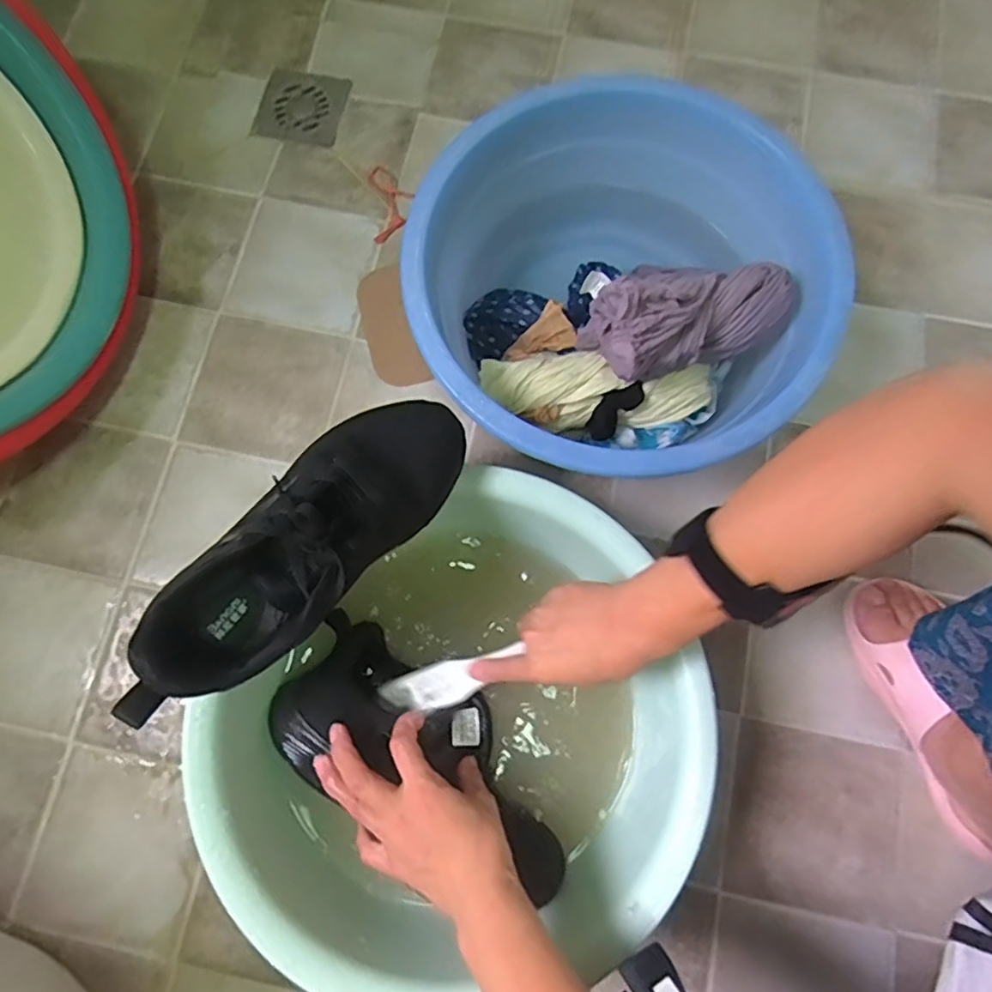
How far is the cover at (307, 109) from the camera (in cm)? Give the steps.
Opposite edges: (260, 100), (342, 114)
Physical span ≈ 10.3 cm
Span in the image = √((342 - 260)² + (114 - 100)²) = 83 px
Focal length ≈ 630 px
Distance = focal length × physical span / span in the image = 630 × 10.3 / 83 = 78.2 cm
